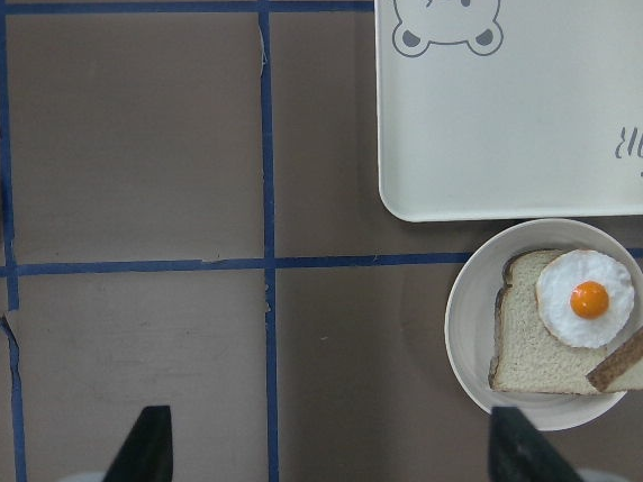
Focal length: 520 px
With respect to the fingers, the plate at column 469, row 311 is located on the right.
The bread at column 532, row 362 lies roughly 40 cm from the fingertips.
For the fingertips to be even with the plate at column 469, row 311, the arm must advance 34 cm.
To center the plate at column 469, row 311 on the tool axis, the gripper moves 16 cm to the right and 6 cm down.
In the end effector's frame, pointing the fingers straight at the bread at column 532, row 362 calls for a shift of 21 cm to the right and 10 cm down.
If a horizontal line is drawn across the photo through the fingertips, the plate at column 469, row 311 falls above it.
